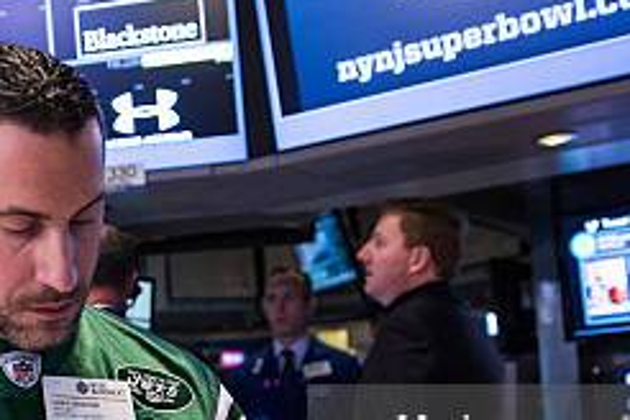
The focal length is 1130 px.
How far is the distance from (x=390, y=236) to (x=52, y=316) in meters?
2.14

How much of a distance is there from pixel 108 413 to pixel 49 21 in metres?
2.89

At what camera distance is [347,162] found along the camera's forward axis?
144 inches

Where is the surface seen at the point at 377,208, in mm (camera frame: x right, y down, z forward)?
(293, -2, 5514)

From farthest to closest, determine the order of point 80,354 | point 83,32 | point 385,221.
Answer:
point 83,32, point 385,221, point 80,354

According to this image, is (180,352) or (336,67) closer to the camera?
(180,352)

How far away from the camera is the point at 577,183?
176 inches

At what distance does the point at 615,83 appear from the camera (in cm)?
309

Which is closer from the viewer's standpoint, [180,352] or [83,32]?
[180,352]

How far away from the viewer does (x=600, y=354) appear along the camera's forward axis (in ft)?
14.5

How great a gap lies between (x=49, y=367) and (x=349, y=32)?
2.43 meters

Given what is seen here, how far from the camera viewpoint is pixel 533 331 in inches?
195

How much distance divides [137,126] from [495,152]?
45.7 inches

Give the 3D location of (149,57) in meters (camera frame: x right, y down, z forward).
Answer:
(-0.55, -0.50, 3.73)

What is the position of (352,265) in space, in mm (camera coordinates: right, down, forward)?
(198, 308, 6313)

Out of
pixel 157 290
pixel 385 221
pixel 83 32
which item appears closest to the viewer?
pixel 385 221

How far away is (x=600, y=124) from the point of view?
11.3ft

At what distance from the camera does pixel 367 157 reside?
360 cm

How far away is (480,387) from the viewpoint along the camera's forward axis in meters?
3.21

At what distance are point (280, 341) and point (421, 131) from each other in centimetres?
148

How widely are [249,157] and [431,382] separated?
102cm

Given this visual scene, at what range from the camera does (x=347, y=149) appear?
11.5 feet
